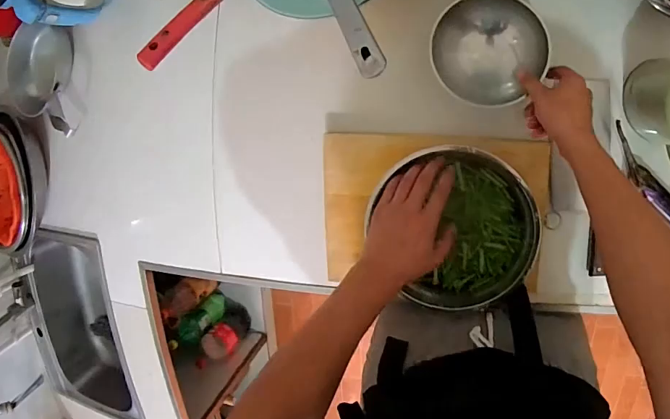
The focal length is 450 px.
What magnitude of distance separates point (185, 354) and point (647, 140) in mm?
1435

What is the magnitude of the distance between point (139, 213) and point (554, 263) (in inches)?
30.14

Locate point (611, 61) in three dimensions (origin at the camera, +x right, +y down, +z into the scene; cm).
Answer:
(38.8, -22.8, 53.4)

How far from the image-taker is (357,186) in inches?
26.53

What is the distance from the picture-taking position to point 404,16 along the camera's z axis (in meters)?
0.59

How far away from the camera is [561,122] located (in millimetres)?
446

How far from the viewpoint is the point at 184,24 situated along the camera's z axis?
0.44 m

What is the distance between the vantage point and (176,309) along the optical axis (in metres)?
1.49

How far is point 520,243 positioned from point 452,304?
137 mm

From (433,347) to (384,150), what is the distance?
291 millimetres

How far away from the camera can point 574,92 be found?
1.510ft

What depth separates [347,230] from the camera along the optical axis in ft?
2.29

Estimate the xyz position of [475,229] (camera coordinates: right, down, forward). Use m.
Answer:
(0.194, 0.027, 0.596)

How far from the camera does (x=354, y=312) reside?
0.49 m

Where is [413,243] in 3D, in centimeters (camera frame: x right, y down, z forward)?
(9.2, 4.0, 51.7)

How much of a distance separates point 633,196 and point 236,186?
60.7 cm

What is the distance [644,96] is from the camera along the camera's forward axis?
513 millimetres
